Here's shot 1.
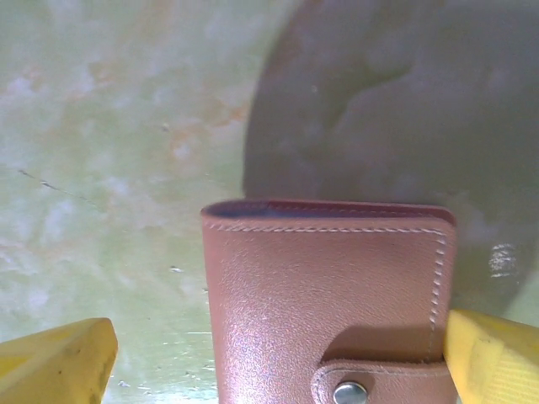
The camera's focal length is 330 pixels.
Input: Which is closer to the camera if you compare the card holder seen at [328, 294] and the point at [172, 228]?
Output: card holder seen at [328, 294]
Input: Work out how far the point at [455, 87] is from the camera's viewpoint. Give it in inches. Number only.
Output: 3.6
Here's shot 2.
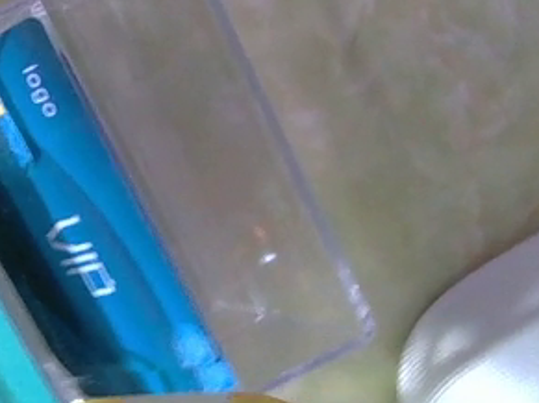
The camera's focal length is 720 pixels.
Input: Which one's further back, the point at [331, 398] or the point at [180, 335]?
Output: point at [331, 398]
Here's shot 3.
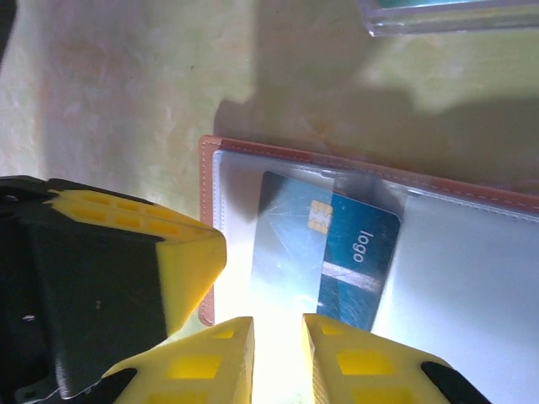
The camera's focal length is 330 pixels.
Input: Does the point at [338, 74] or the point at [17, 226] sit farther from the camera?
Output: point at [338, 74]
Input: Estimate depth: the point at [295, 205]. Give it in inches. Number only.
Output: 4.9
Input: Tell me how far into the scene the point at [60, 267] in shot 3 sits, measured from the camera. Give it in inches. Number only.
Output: 3.5
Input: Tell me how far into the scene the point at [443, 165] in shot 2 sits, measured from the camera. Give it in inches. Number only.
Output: 9.7
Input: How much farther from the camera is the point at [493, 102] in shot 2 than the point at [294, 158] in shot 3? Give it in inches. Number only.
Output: 4.7
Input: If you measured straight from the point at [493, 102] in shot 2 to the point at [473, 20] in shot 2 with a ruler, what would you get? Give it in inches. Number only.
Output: 1.1
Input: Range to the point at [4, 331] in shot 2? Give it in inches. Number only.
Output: 6.3
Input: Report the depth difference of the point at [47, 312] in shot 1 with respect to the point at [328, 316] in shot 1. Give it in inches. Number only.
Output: 2.6
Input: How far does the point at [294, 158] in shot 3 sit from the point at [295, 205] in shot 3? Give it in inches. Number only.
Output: 0.8
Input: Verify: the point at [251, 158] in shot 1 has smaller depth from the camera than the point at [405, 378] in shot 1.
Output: No.
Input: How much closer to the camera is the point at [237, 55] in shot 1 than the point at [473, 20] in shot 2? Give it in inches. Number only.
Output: 5.4
